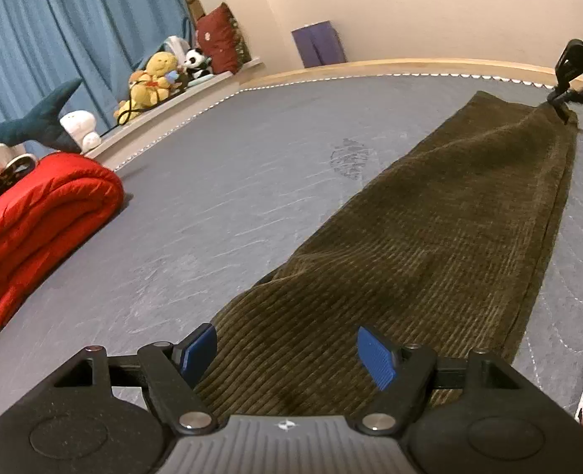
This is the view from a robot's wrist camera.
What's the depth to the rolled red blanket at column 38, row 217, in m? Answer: 0.58m
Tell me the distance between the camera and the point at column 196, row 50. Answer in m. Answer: 1.38m
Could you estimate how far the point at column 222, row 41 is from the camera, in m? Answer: 1.29m
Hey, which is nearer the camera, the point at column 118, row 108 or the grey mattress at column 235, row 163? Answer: the grey mattress at column 235, row 163
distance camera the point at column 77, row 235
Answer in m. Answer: 0.68m
